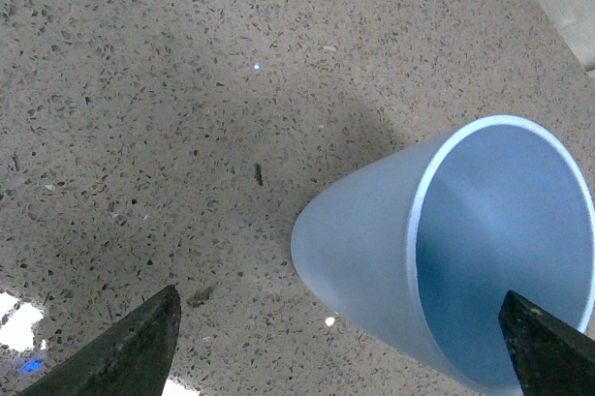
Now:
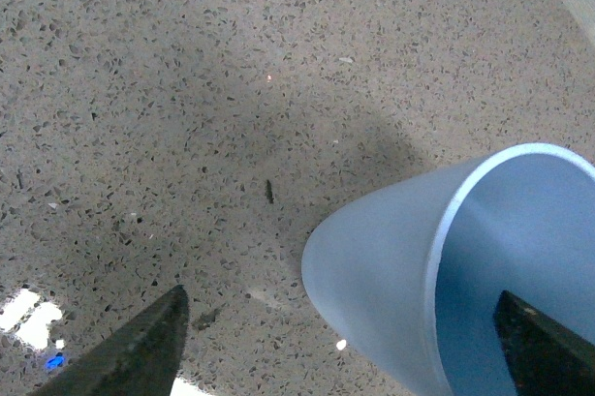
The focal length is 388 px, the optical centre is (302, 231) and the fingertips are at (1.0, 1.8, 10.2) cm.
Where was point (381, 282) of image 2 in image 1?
[365, 256]
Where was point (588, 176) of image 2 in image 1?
[552, 147]
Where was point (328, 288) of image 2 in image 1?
[317, 264]
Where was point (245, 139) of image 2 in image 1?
[235, 124]
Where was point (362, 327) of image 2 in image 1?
[352, 298]
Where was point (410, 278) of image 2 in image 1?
[391, 250]
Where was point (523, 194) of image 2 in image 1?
[494, 166]
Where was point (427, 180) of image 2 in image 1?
[403, 155]
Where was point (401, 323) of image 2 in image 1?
[387, 292]
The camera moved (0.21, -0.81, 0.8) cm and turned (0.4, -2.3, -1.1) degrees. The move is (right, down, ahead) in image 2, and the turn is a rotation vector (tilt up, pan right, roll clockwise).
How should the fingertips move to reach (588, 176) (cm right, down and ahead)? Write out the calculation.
Same point in image 1: (552, 147)
Lens distortion: small
With the camera's turn undone = (552, 147) rotated by (-0.4, 2.3, 1.1) degrees = (576, 153)
Shift in y = 153 − 176 = -23 px
Pixels from centre = 153 − 231 = -78 px
Depth = (focal length × move down − pixels from centre × move ahead) / shift = (388 × (-0.81) − (-78) × 0.8) / (-23) = (-314.28 − (-62.4)) / (-23) = -251.88 / (-23) = 11.0 cm
Right of the camera = (x − centre x) × depth / focal length = (588 − 302) × 11.0 / 388 = 8.1 cm
Down from the camera = (y − centre y) × depth / focal length = (176 − 231) × 11.0 / 388 = -1.6 cm
Offset = (right, down, depth) − fingertips = (8.1, -1.6, 11.0) − (1.0, 1.8, 10.2) = (7.1, -3.4, 0.8) cm
Is that point where the fingertips would close? no
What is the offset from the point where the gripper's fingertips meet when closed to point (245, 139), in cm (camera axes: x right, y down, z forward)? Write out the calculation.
Same point in image 1: (235, 124)
Lens distortion: small
With the camera's turn undone = (235, 124) rotated by (-0.4, 2.3, 1.1) degrees = (253, 126)
Shift in y = 126 − 139 = -13 px
Pixels from centre = 126 − 231 = -105 px
Depth = (focal length × move down − pixels from centre × move ahead) / shift = (388 × (-0.81) − (-105) × 0.8) / (-13) = (-314.28 − (-84)) / (-13) = -230.28 / (-13) = 17.7 cm
Right of the camera = (x − centre x) × depth / focal length = (245 − 302) × 17.7 / 388 = -2.6 cm
Down from the camera = (y − centre y) × depth / focal length = (139 − 231) × 17.7 / 388 = -4.2 cm
Offset = (right, down, depth) − fingertips = (-2.6, -4.2, 17.7) − (1.0, 1.8, 10.2) = (-3.6, -6.0, 7.5) cm
Is that point where the fingertips would close? no
